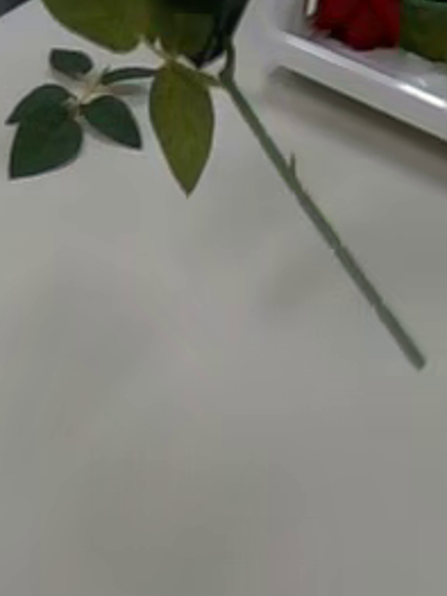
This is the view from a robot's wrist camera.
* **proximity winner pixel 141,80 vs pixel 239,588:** pixel 239,588
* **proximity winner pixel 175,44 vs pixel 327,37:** pixel 175,44
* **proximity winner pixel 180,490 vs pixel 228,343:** pixel 180,490
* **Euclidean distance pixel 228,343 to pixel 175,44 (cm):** 17.3
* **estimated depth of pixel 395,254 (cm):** 61.1
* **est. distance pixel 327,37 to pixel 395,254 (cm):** 26.0
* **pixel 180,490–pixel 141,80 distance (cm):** 37.4
